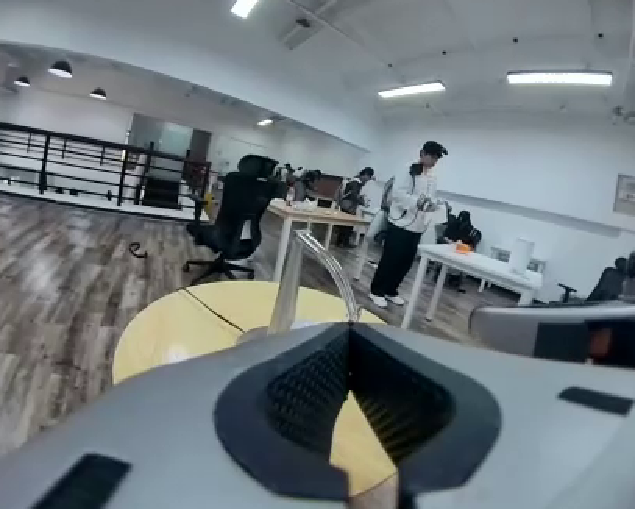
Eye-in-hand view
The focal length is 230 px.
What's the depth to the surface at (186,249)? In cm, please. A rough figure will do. About 260 centimetres.
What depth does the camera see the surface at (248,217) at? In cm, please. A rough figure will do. About 185 centimetres.
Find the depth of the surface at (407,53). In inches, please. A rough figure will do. Around 102 inches.
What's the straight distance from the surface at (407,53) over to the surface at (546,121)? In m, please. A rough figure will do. About 2.49 metres, straight-line.
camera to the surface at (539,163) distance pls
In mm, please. 2490 millimetres from the camera.
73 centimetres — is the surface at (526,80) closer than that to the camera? no
